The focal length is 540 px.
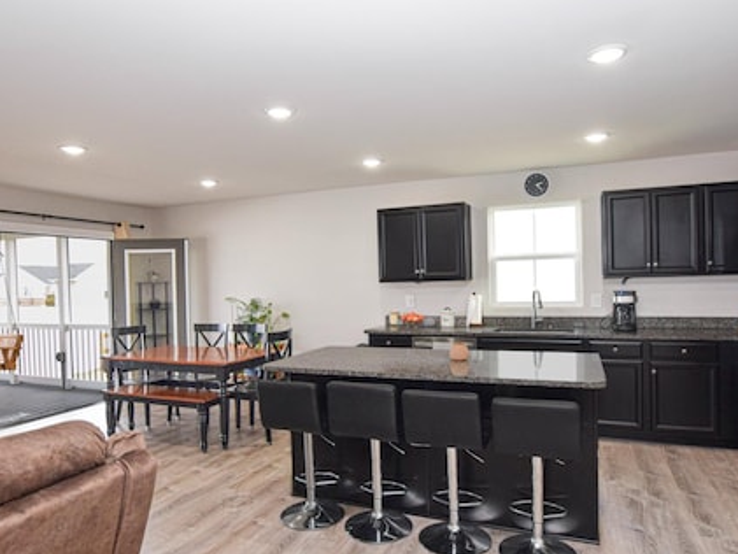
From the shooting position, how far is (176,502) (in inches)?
135

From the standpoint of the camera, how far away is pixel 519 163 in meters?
5.03

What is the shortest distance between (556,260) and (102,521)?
474 centimetres

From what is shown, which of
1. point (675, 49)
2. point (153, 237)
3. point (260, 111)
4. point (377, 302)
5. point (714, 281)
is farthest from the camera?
point (153, 237)

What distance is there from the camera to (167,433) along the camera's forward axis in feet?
16.5

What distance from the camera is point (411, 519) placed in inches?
122

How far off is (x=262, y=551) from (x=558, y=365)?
1.89m

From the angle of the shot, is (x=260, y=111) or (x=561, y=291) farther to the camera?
(x=561, y=291)

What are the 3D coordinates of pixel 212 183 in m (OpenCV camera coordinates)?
(-1.61, -0.96, 5.53)

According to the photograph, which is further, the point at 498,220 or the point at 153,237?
the point at 153,237

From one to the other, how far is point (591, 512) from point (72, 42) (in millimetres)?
3358

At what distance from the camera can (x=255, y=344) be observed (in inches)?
210

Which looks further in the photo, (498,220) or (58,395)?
(58,395)

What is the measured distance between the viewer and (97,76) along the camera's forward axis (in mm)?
2679

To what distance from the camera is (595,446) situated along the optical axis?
2.81 m

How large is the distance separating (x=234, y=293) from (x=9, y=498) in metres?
5.56

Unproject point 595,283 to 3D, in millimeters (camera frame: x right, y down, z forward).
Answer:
(2166, 63, 5170)

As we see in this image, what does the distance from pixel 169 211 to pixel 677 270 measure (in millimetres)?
5988

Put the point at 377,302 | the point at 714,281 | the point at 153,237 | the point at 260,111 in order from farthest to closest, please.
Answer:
the point at 153,237 → the point at 377,302 → the point at 714,281 → the point at 260,111

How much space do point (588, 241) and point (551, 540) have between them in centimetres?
315

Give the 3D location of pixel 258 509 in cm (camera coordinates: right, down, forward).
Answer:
(-68, 144, 329)

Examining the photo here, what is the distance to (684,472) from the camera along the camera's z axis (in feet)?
12.5

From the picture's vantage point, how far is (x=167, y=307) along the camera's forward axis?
22.0ft
